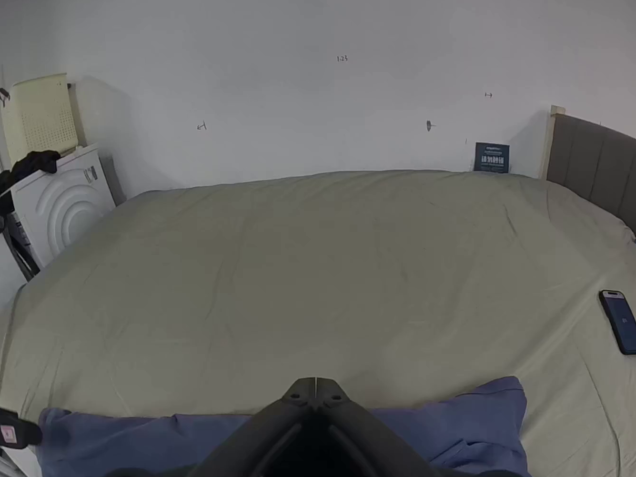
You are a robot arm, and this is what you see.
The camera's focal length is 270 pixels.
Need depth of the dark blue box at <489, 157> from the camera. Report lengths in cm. Somewhere near 100 centimetres.
